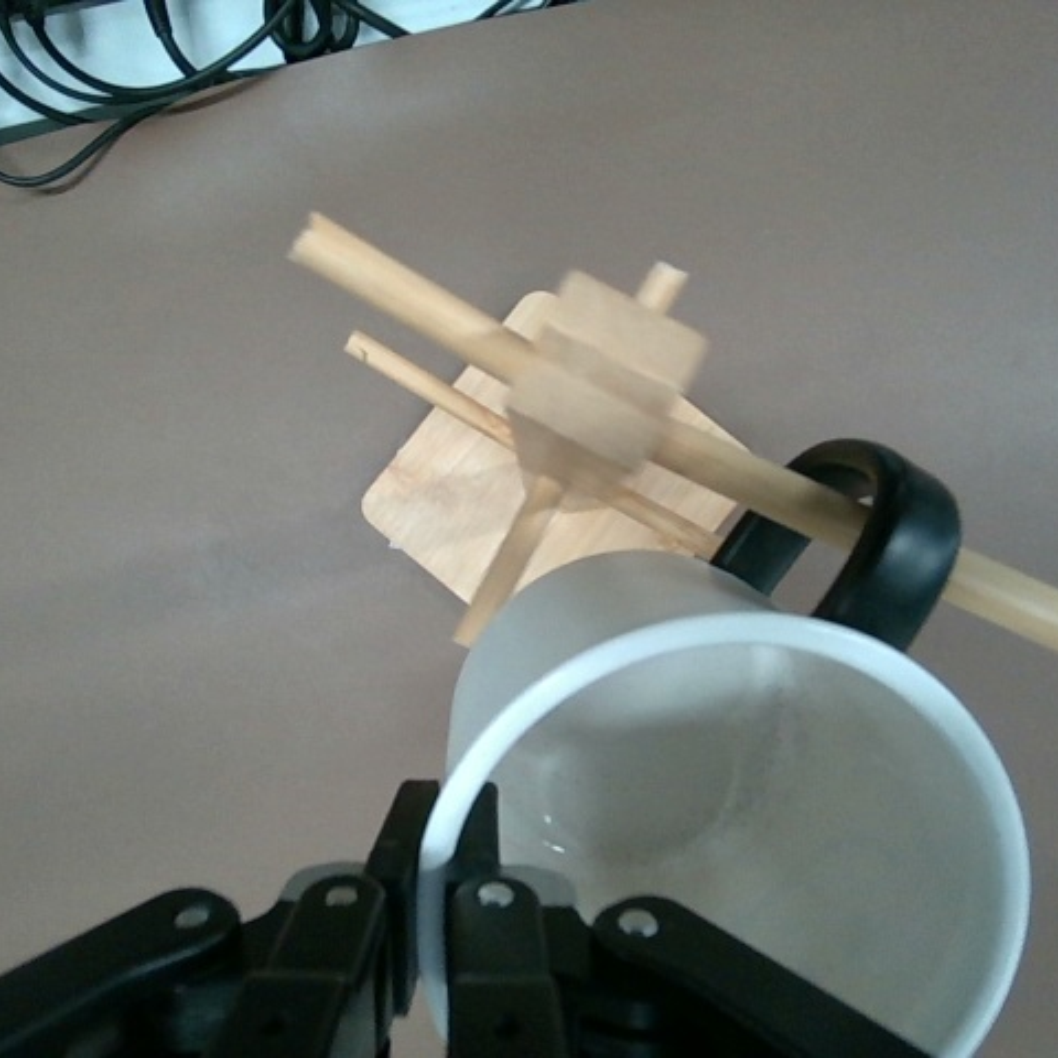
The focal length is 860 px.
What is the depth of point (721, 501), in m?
0.463
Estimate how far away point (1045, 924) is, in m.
0.463
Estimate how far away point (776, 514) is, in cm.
16.4
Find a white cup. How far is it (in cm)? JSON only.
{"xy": [702, 748], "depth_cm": 21.4}
